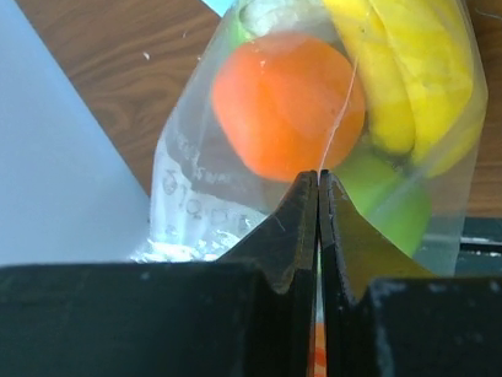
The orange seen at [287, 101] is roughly 6.9 centimetres across.
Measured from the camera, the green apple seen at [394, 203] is 25.3 centimetres away.
